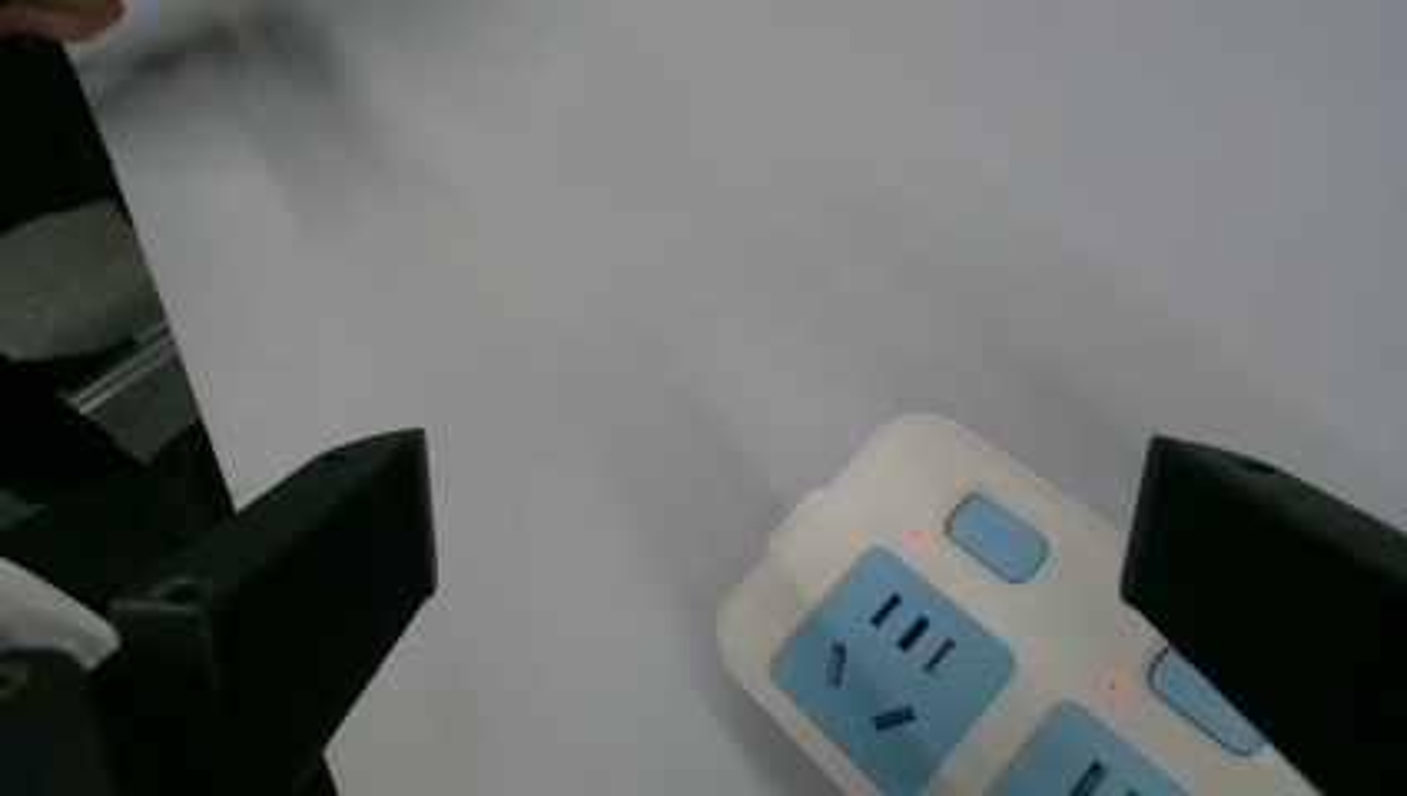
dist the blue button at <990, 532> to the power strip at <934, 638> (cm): 2.4
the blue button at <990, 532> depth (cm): 14.2
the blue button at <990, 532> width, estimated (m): 0.011
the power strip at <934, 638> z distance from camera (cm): 13.6
